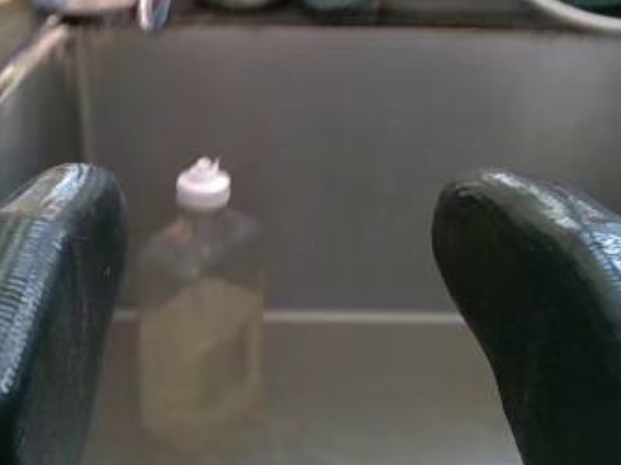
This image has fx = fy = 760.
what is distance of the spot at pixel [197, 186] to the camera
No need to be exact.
approx. 0.39 m
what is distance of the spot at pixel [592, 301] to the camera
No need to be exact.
approx. 0.07 m
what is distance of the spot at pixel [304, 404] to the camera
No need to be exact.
approx. 0.49 m
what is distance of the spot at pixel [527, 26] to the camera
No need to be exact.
approx. 0.46 m
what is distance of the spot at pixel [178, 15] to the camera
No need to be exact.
approx. 0.44 m
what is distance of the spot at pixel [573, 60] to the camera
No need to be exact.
approx. 0.47 m
